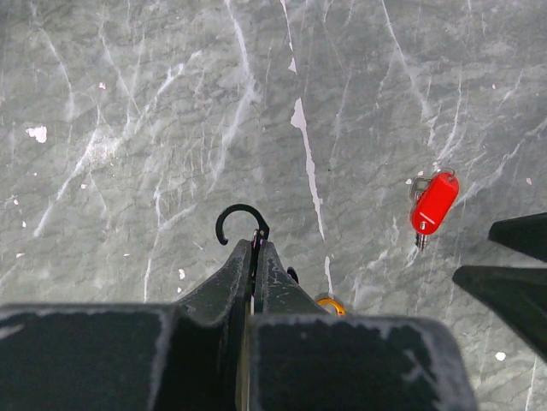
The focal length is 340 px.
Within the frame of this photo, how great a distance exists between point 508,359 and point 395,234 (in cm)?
12.6

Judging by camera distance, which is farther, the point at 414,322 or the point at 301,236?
the point at 301,236

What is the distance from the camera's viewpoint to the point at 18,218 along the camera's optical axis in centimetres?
22.3

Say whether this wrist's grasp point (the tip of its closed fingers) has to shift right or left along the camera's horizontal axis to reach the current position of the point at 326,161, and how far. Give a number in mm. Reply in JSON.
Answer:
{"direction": "right", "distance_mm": 37}

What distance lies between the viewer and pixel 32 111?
0.739ft

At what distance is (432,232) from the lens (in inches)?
9.48

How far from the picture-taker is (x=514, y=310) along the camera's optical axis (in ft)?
0.588

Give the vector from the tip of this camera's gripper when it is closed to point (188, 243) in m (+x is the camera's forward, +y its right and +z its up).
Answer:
(0.081, -0.059, -0.006)

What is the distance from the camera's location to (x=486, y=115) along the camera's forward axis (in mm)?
247

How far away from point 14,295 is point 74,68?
0.159m

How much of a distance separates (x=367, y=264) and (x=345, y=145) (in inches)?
3.39

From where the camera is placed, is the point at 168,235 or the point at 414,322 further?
the point at 168,235

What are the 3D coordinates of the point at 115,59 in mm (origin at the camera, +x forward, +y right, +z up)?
(229, -108, 102)

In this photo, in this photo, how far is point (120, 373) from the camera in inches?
1.20

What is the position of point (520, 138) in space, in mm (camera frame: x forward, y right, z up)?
(248, 185, 52)

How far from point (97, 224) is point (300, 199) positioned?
0.461ft

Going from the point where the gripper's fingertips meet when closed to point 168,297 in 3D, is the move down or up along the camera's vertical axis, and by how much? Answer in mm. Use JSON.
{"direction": "down", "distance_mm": 43}

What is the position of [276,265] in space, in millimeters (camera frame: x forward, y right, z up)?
(109, 1, -19)

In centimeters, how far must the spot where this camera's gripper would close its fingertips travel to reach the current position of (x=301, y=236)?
8.9

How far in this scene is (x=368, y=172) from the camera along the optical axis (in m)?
0.240

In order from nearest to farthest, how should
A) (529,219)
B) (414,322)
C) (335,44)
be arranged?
(414,322) → (529,219) → (335,44)

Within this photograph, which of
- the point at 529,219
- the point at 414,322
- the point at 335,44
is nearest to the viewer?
the point at 414,322

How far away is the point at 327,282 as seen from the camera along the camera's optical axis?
237 millimetres

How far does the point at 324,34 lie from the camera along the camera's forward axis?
9.43 inches

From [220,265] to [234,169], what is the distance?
0.067 meters

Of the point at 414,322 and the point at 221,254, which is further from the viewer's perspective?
the point at 221,254

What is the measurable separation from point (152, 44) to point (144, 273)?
15.8cm
